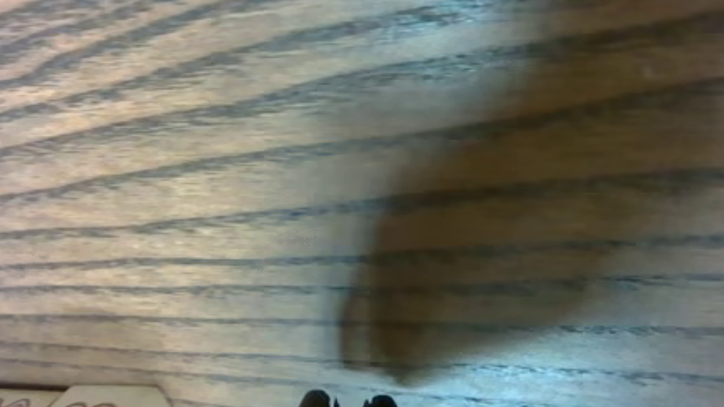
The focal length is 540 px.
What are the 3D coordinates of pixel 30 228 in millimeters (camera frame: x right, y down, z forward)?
(-70, 5, 113)

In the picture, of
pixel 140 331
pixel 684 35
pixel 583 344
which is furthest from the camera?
pixel 140 331

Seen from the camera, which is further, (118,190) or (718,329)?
(118,190)

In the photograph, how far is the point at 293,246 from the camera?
0.09m

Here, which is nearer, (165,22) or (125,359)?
(165,22)

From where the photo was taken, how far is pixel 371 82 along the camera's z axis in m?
0.08

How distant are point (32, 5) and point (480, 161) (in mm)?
76

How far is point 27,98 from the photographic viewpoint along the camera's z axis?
0.10 m

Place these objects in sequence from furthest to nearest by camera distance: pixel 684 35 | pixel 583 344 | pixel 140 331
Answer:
pixel 140 331
pixel 583 344
pixel 684 35

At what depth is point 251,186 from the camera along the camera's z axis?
0.09 m

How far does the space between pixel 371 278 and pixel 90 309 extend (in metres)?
0.07

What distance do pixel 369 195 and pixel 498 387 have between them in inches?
1.66

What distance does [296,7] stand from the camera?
0.249ft

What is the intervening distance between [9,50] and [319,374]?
8.1cm

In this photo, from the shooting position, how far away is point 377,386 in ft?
0.34

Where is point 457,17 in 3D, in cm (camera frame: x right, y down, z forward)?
(1.2, -2.4, 7.0)

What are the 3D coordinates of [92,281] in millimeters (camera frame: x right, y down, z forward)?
(-58, 17, 115)

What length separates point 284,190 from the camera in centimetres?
9.0

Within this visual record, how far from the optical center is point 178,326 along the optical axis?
0.11 m

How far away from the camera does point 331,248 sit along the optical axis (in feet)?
0.30

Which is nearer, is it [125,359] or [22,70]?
[22,70]

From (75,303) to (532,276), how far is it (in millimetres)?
98
